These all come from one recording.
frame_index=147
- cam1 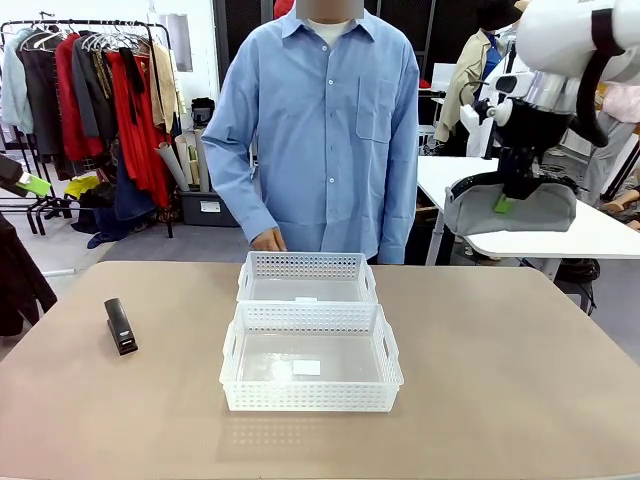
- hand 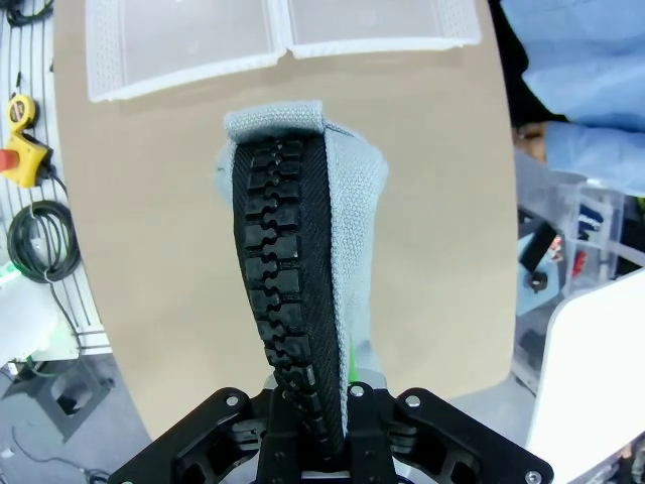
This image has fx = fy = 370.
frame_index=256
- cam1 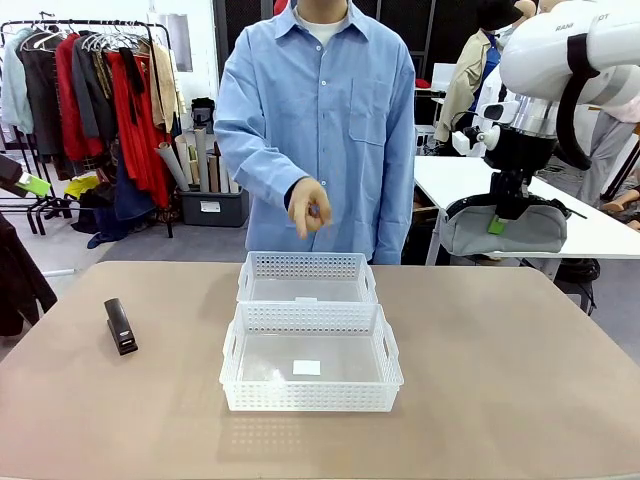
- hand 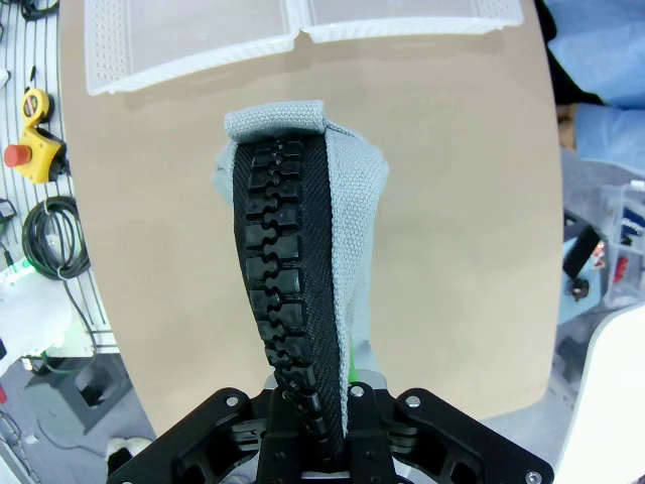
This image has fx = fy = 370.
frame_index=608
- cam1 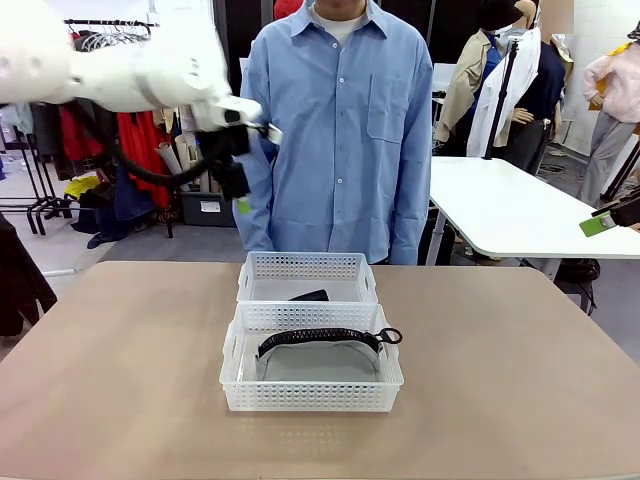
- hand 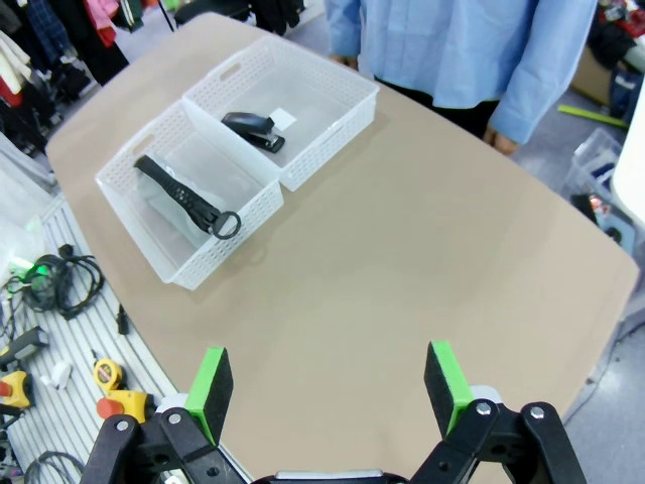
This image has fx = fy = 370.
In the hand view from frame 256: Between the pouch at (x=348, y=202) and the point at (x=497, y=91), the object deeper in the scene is the point at (x=497, y=91).
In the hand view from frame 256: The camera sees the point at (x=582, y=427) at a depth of forty-eight centimetres.
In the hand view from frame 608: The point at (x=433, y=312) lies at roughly forty-six centimetres from the camera.
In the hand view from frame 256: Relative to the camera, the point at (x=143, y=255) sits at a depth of forty centimetres.
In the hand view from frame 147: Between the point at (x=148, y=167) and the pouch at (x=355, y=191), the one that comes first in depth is the pouch at (x=355, y=191).
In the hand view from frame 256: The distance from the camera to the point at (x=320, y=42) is thirty-four centimetres.
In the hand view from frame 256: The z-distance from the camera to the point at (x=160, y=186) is thirty-eight centimetres.
